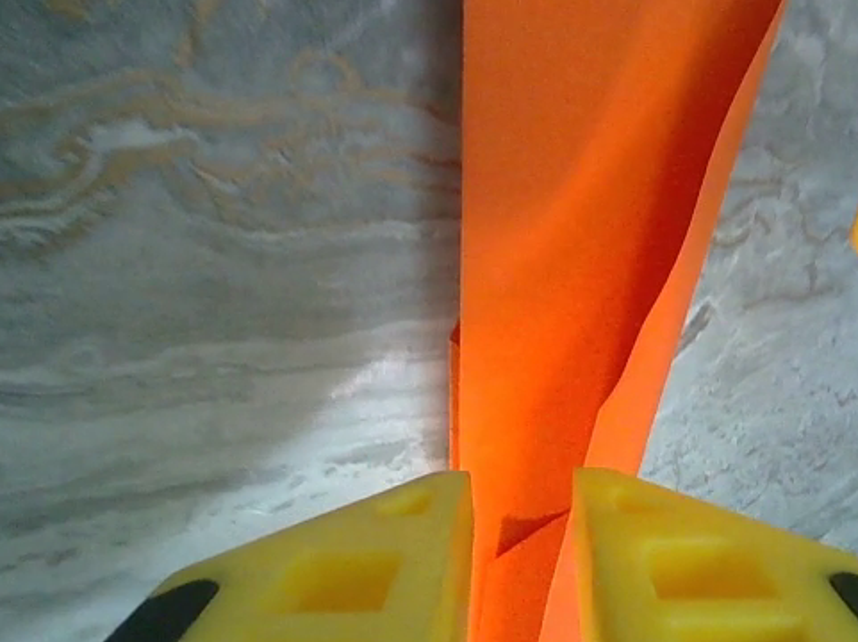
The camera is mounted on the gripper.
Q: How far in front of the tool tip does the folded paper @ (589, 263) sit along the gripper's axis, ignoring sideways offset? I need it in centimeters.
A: 5 cm.
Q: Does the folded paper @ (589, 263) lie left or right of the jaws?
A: Right.
